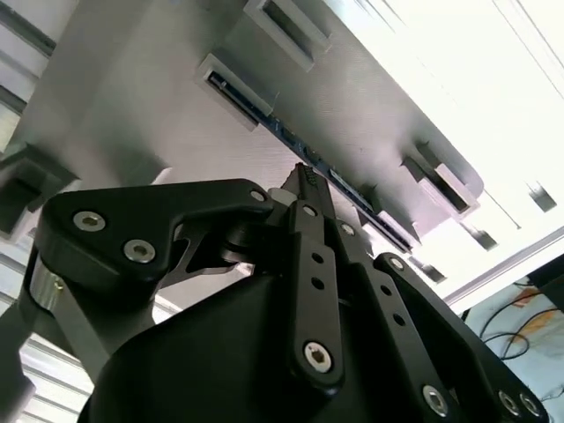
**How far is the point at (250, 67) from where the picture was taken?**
16.6 cm

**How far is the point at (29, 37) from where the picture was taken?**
17.0 cm

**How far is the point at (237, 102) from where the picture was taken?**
15.4 cm

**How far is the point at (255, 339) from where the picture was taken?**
7.1 cm

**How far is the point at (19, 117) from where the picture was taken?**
19.0 cm

